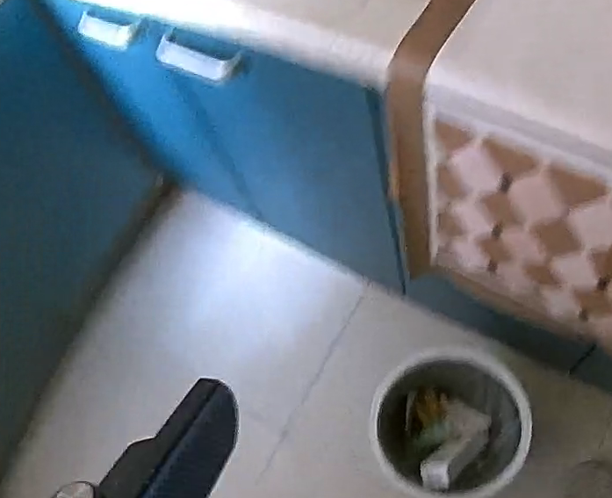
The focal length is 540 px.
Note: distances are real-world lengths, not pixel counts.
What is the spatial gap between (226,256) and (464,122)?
94.7cm

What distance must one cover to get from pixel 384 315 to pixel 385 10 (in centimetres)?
79.2

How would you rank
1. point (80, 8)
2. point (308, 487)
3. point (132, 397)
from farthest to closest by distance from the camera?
point (132, 397)
point (308, 487)
point (80, 8)

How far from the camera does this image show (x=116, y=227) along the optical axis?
1.31 metres

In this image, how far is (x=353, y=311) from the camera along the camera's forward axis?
117.4 cm

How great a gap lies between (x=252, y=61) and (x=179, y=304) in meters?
0.84

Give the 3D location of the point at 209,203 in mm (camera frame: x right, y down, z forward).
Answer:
(-253, -114, 1377)

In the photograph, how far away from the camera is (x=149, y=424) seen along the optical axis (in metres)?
1.19

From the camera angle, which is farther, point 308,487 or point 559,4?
point 308,487

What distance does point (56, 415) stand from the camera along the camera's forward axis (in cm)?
124.7

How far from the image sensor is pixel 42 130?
96.5 centimetres

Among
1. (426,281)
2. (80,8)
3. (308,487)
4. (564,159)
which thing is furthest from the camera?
(308,487)

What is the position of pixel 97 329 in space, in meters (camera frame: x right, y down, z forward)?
(-0.553, 0.207, 1.318)

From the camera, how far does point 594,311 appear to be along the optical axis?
0.53m

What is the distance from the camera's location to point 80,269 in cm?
124.3

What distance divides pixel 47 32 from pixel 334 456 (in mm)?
1000

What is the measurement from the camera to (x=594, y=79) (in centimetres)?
37.7

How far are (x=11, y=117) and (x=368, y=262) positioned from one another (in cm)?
74.1

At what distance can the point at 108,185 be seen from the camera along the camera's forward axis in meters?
1.21

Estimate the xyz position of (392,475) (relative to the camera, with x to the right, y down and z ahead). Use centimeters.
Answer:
(12.2, 35.8, 78.8)

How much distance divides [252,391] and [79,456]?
0.50 meters

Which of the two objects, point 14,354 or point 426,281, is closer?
point 426,281

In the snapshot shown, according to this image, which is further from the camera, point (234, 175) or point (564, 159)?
point (234, 175)
